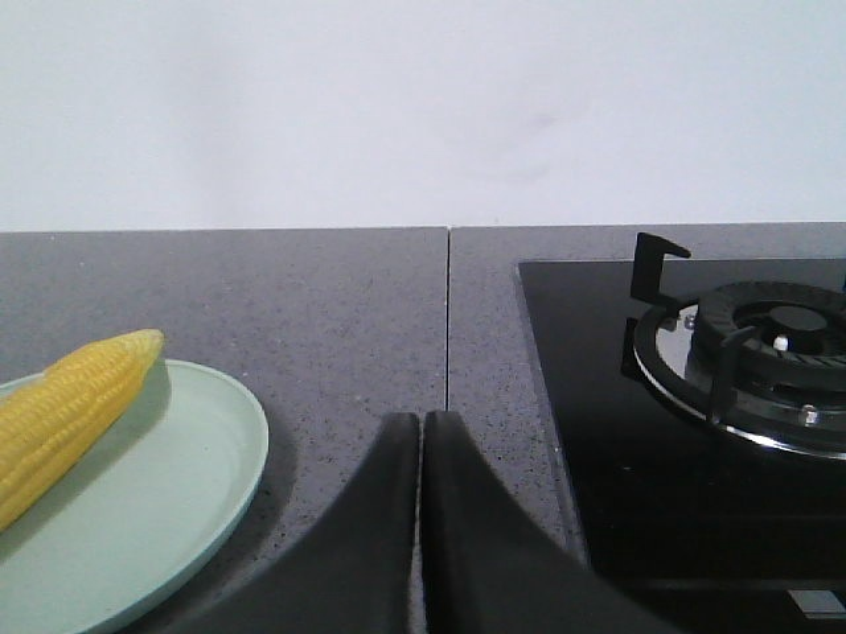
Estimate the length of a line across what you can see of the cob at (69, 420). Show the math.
Physical size ≈ 4.1 cm
Edges: (31, 382), (92, 443)
Size in the image = sqrt((92 - 31)^2 + (443 - 382)^2) = 86 px
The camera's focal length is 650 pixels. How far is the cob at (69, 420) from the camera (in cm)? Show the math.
Distance from the camera = focal length * physical size / size in the image = 650 * 4.1 / 86 = 31.0 cm
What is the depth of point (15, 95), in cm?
61.4
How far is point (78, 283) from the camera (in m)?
0.540
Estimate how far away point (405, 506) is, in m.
0.085
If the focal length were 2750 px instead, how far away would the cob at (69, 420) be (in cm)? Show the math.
Distance from the camera = focal length * physical size / size in the image = 2750 * 4.1 / 86 = 131.1 cm
